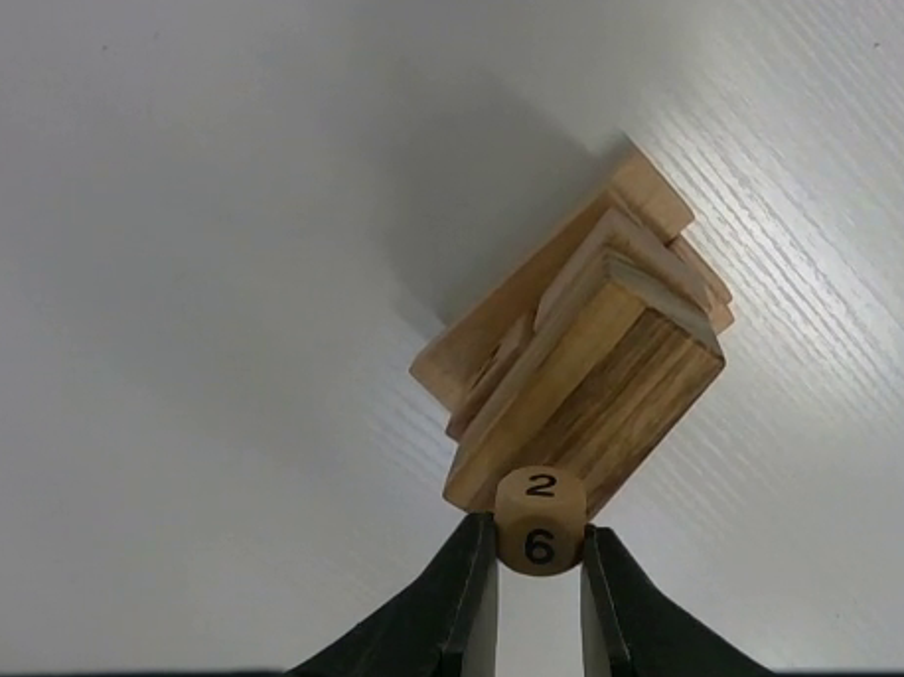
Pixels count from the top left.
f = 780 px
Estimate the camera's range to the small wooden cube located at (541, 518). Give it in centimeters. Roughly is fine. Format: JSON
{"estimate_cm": 14}

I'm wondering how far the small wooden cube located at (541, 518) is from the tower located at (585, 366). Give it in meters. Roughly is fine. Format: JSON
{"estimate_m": 0.03}

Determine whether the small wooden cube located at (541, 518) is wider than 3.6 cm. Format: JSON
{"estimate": false}

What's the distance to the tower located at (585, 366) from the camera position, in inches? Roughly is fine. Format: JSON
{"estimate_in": 6}

